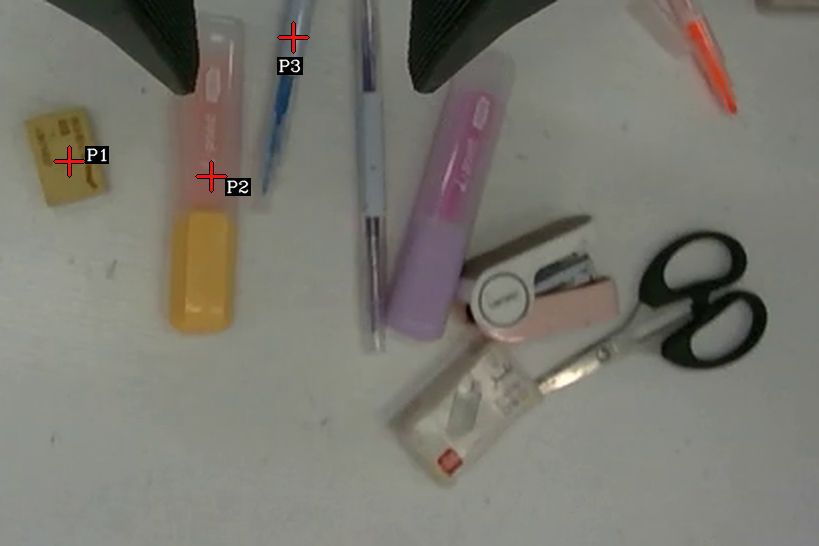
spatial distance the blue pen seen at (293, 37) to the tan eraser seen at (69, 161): 0.097 metres.
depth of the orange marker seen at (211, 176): 0.290 metres.
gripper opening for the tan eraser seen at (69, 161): 0.023 metres.
